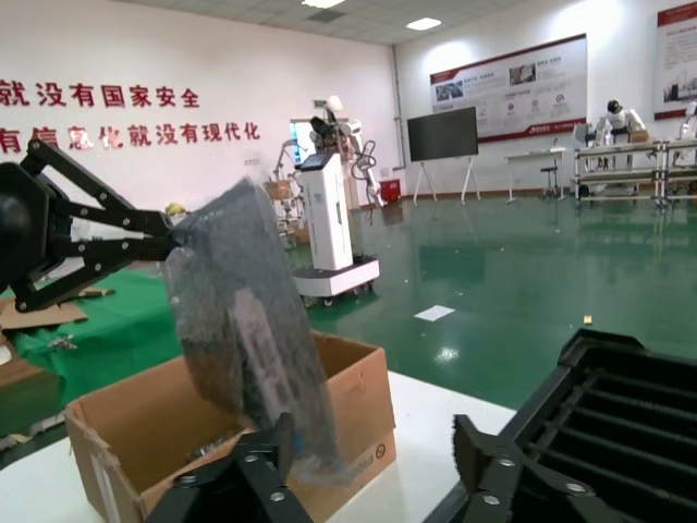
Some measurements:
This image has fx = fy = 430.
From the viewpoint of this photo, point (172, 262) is 0.30 meters away.
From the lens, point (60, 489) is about 0.61 meters away.
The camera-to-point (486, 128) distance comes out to 6.94 meters.
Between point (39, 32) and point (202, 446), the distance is 5.76 meters.
